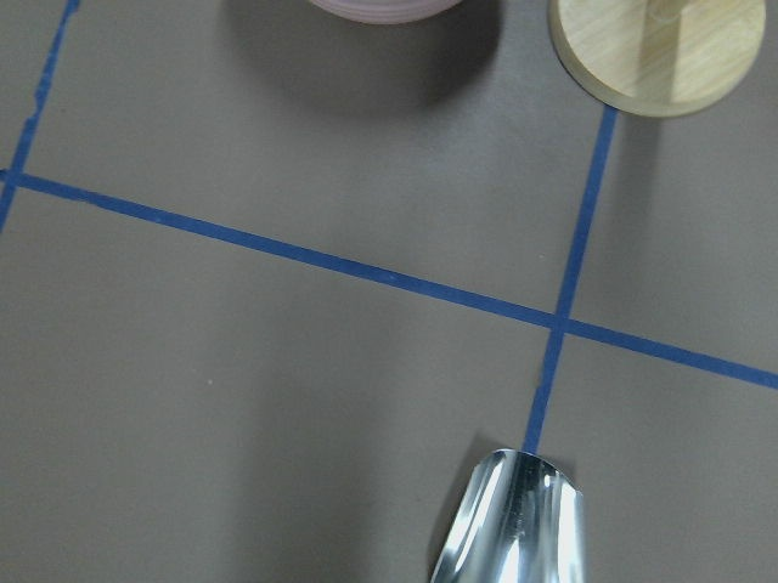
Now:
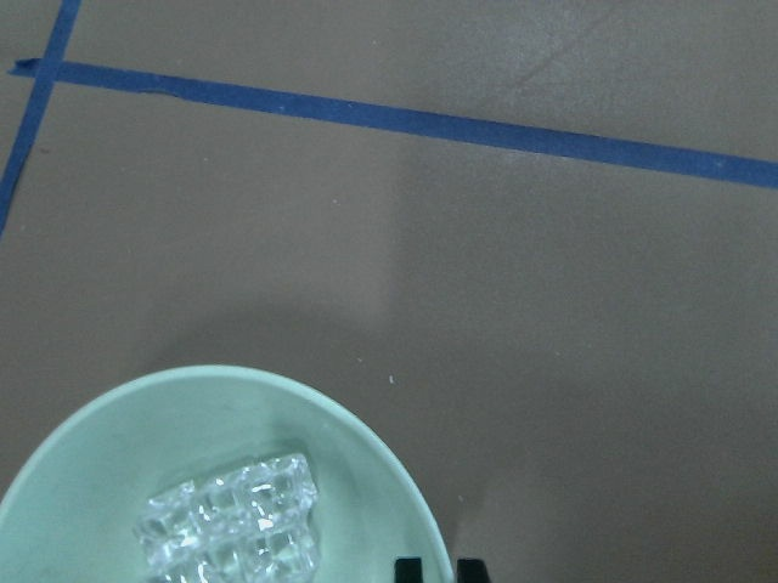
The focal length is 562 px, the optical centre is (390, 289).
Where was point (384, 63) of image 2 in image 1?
[220, 199]
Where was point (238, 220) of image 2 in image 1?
[129, 285]
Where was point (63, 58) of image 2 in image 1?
[23, 171]
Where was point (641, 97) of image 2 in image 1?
[358, 235]
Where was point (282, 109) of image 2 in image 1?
[159, 220]
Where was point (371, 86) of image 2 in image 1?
[212, 212]
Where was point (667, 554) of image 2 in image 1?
[339, 476]
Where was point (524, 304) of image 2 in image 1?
[284, 345]
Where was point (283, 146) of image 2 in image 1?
[158, 243]
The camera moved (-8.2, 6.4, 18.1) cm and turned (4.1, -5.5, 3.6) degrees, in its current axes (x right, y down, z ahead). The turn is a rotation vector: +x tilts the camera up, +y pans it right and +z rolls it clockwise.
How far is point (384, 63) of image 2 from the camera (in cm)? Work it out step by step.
Match in image 1: (220, 199)
Lens distortion: small
Corrected for the turn = (220, 199) rotated by (-4.1, 5.5, -3.6) degrees = (275, 250)
Shift in y = 250 - 63 = 187 px
Pixels from centre = 250 - 289 = -39 px
Depth = (focal length · move down - pixels from centre · move ahead) / shift = (562 · 6.4 - (-39) · 18.1) / 187 = (3596.8 - (-705.9)) / 187 = 4302.7 / 187 = 23.0 cm
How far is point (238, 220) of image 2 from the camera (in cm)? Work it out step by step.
Match in image 1: (129, 285)
Lens distortion: small
Corrected for the turn = (129, 285) rotated by (-4.1, 5.5, -3.6) degrees = (193, 339)
Shift in y = 339 - 220 = 119 px
Pixels from centre = 339 - 289 = 50 px
Depth = (focal length · move down - pixels from centre · move ahead) / shift = (562 · 6.4 - 50 · 18.1) / 119 = (3596.8 - 905) / 119 = 2691.8 / 119 = 22.6 cm
